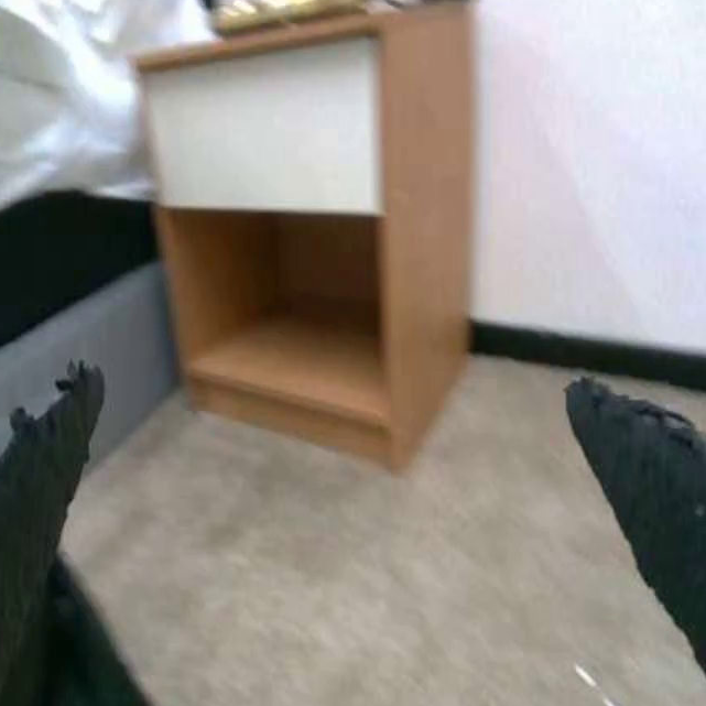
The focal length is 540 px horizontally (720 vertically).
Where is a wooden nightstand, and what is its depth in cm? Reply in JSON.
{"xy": [307, 240], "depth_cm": 107.7}
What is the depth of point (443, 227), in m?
0.78
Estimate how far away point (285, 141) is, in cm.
66.6
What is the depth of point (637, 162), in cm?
74.1
